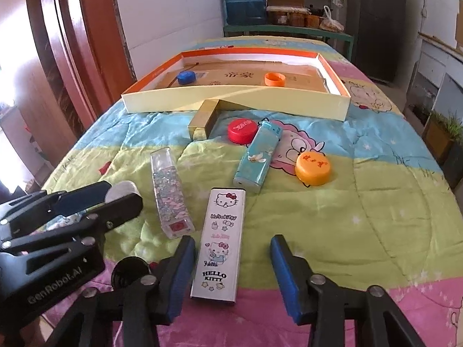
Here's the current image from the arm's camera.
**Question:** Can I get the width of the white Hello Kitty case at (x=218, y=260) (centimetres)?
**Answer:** About 2.4 centimetres across.

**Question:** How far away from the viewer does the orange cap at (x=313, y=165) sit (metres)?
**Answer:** 0.155 metres from the camera.

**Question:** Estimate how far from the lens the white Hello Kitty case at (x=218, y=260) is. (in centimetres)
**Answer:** Estimated at 11.2 centimetres.

